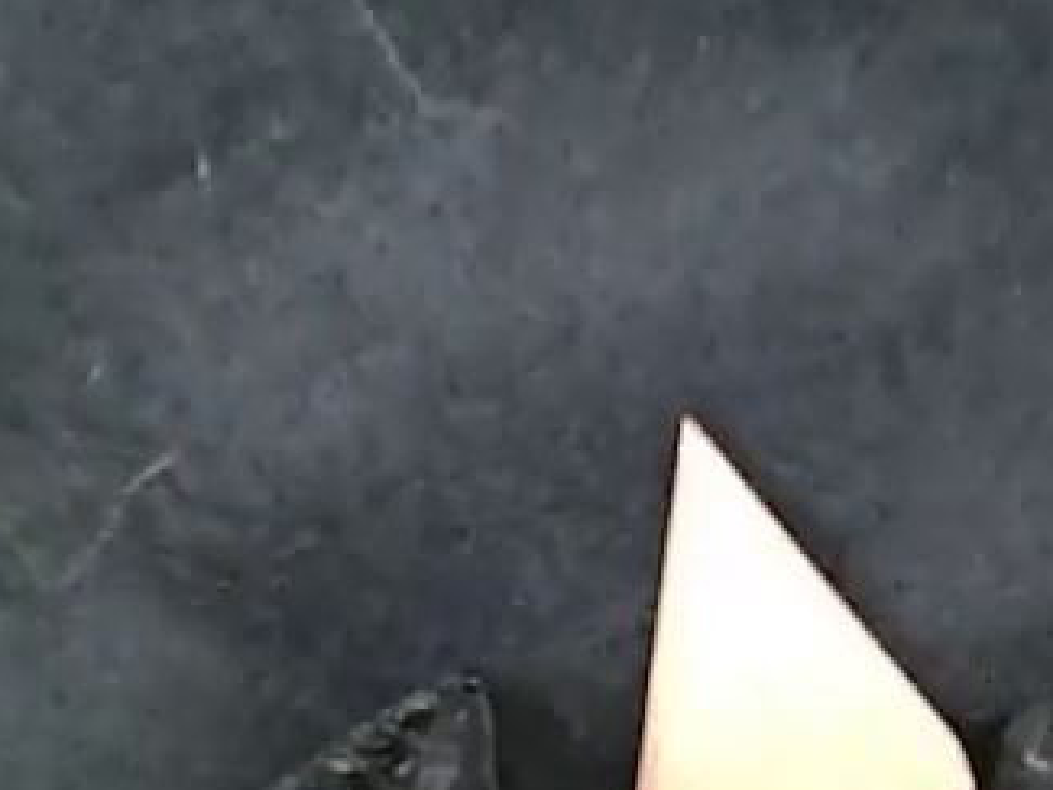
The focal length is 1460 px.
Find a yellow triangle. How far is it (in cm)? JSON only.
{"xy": [795, 756], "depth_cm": 12.0}
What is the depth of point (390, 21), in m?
0.098
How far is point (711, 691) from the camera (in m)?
0.118
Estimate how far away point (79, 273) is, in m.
0.107
